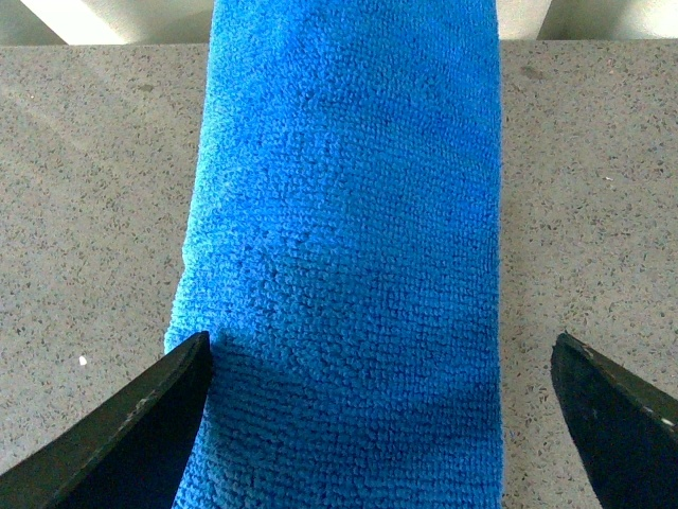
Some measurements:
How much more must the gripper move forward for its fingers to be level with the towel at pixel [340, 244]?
9 mm.
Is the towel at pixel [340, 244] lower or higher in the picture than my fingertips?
Higher.
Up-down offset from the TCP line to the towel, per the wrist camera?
24 mm up.
